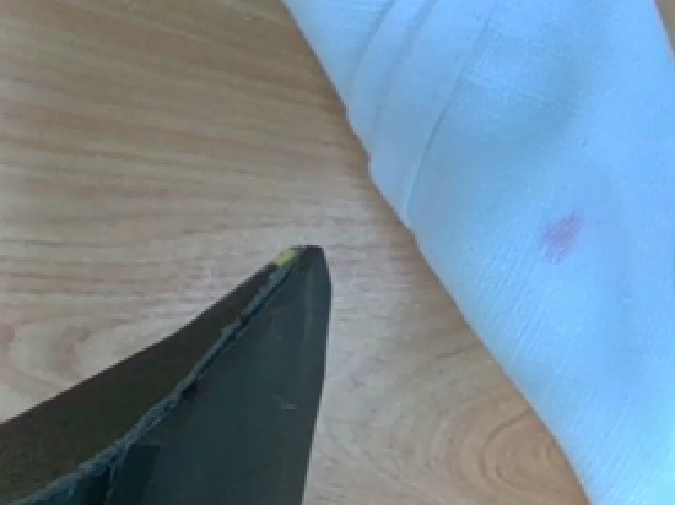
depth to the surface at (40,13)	0.18 meters
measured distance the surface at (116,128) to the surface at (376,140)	0.04 meters
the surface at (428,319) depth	0.21 meters
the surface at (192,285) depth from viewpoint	0.20 meters
